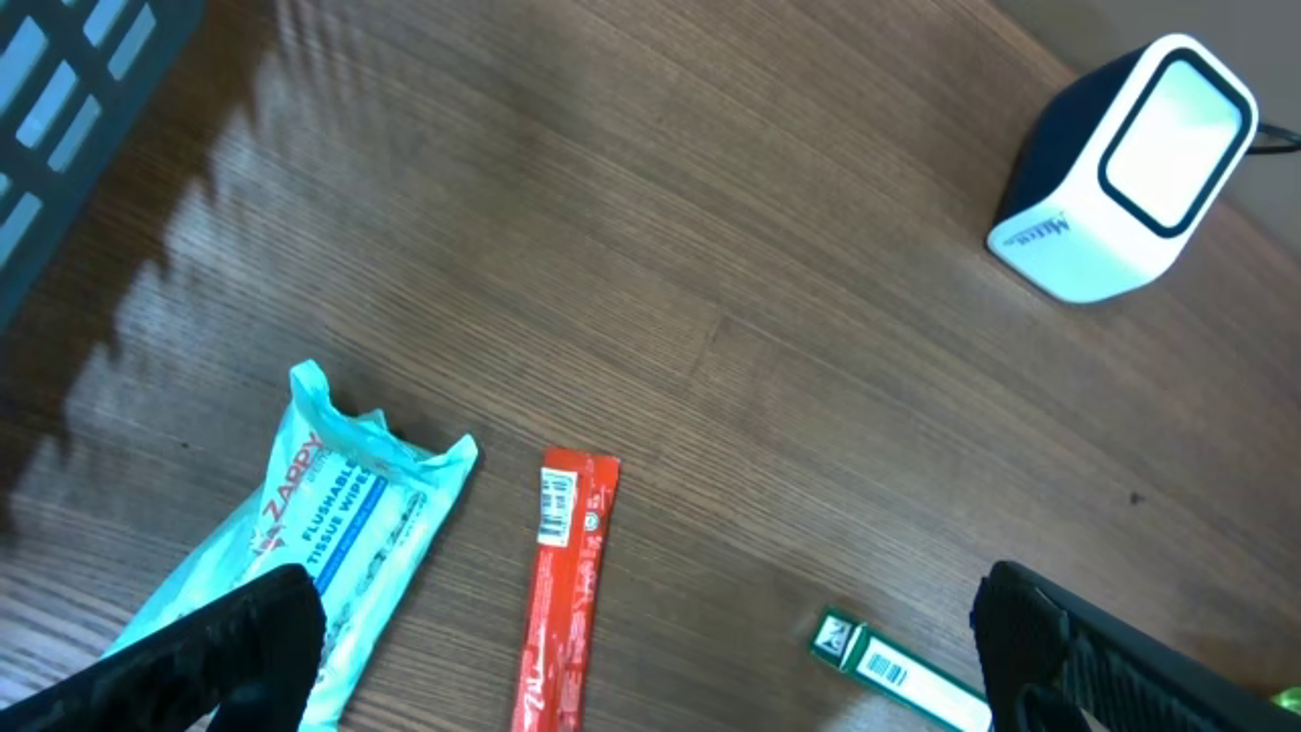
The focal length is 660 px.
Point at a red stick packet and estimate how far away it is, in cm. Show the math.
Location: (580, 476)
Edges: (531, 589), (594, 596)
Span in pixels = √((594 - 531)² + (596 - 589)²) = 63 px
Actual span ≈ 2.8 cm
Distance = focal length · actual span / span in pixels = 660 · 2.8 / 63 = 29.3 cm
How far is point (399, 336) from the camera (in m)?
0.285
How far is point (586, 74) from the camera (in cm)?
32.6
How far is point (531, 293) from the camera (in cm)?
30.6
